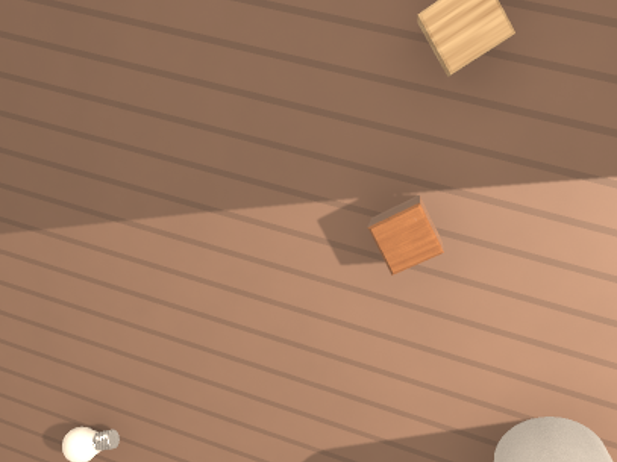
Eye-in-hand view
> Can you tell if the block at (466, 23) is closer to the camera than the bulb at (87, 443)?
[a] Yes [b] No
[a] Yes
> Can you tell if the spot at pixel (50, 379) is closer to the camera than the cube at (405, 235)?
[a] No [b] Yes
[a] No
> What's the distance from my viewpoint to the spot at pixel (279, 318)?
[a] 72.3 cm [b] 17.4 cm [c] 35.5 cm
[c] 35.5 cm
